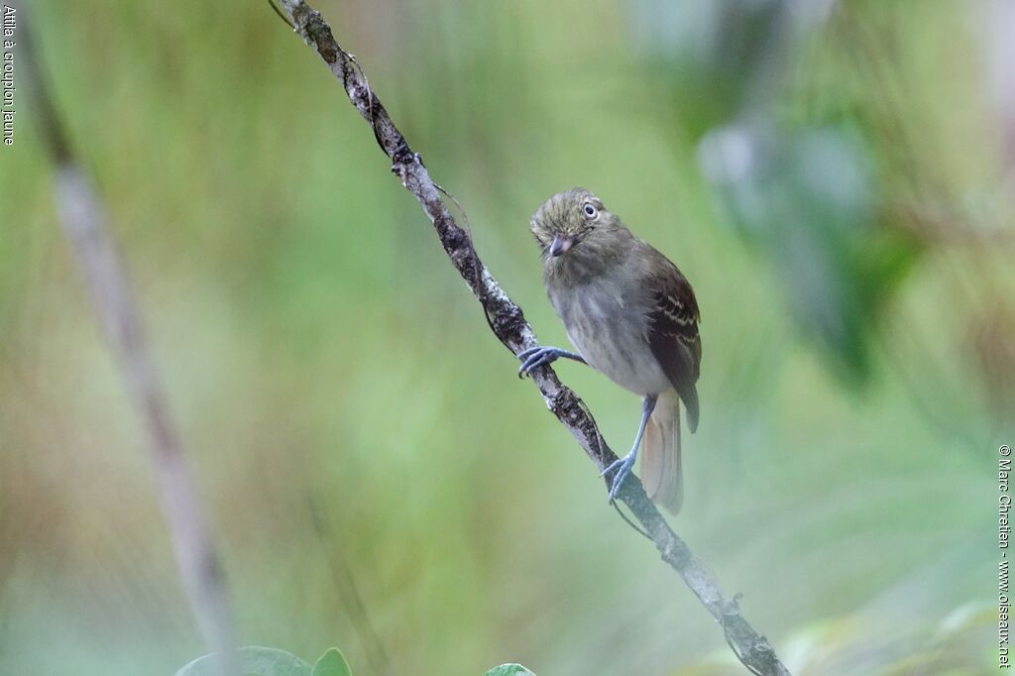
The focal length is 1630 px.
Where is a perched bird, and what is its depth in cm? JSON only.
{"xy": [622, 328], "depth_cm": 79.7}
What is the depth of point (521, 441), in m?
1.028
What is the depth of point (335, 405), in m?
1.006
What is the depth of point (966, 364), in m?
0.947
